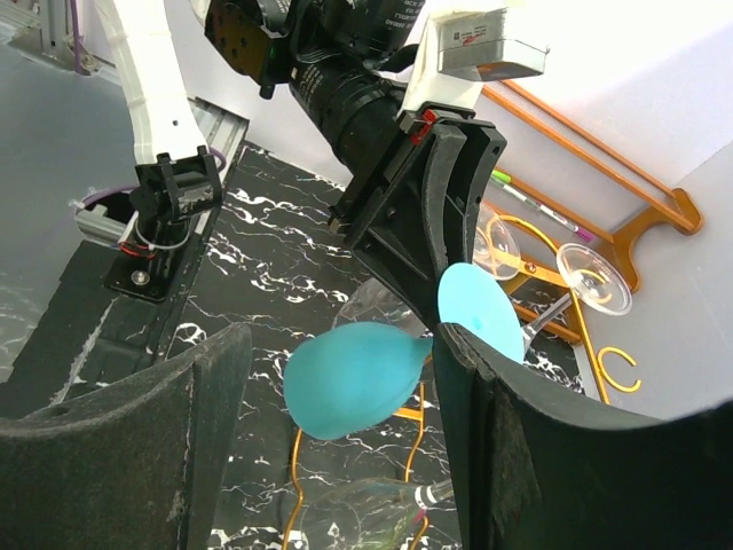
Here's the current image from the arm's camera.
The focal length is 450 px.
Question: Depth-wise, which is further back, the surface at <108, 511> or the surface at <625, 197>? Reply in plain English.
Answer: The farther one is the surface at <625, 197>.

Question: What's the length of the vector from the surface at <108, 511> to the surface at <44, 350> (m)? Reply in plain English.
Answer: approx 0.490 m

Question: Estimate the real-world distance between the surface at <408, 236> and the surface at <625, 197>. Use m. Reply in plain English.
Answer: Roughly 0.757 m.

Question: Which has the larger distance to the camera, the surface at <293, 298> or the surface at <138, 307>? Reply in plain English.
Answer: It's the surface at <293, 298>.

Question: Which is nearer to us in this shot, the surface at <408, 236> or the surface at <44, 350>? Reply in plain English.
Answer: Going with the surface at <408, 236>.

